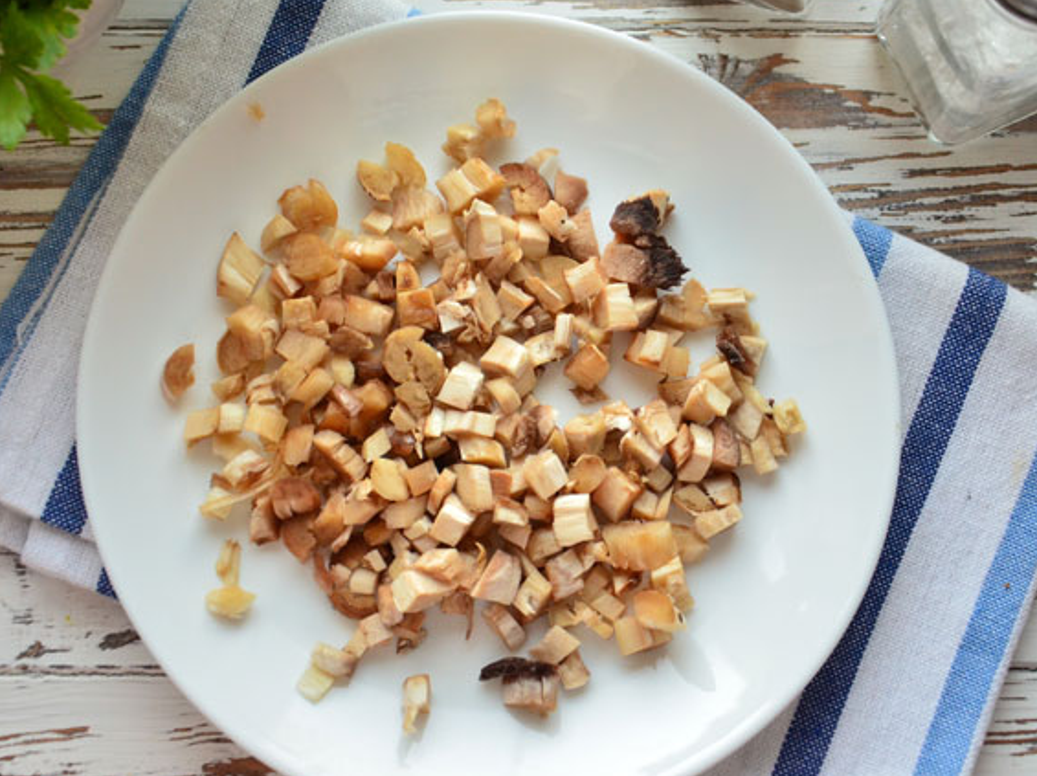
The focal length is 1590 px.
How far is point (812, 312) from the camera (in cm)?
44.4
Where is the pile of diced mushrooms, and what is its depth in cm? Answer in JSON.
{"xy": [461, 415], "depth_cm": 43.3}
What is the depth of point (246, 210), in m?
0.447
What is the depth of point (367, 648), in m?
0.433
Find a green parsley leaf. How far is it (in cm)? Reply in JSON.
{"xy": [4, 109], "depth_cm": 36.9}
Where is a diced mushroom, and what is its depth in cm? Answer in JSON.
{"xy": [643, 263], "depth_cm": 43.8}
